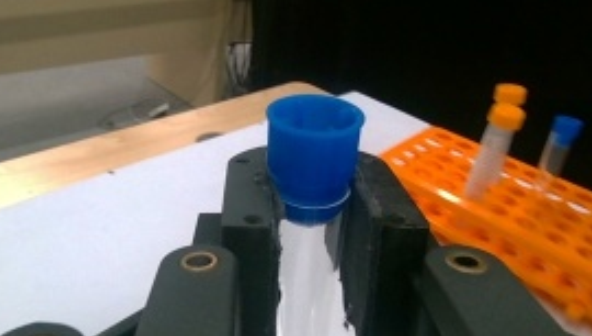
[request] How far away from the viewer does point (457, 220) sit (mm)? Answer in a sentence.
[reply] The depth of point (457, 220) is 417 millimeters.
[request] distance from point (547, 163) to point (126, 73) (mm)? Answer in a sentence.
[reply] The Euclidean distance from point (547, 163) to point (126, 73) measures 2240 millimeters.
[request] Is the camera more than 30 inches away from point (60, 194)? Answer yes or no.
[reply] No.
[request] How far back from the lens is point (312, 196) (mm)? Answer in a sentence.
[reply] The estimated depth of point (312, 196) from the camera is 95 millimeters.
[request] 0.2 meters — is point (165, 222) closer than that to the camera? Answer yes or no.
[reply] No.
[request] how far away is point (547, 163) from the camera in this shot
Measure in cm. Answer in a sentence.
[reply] The estimated depth of point (547, 163) from the camera is 38.6 centimeters.
